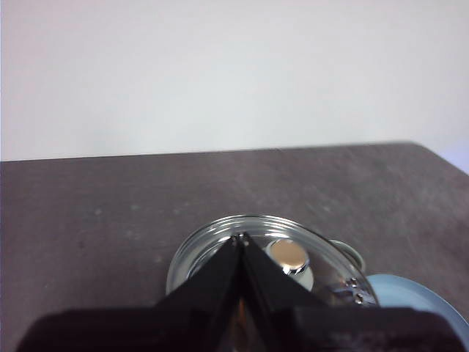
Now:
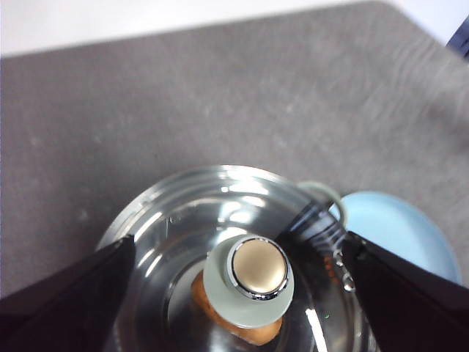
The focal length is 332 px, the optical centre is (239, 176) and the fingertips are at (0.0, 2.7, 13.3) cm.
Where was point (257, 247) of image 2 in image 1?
[287, 244]
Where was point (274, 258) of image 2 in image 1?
[298, 251]
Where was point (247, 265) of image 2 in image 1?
[279, 252]
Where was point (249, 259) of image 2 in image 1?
[281, 249]
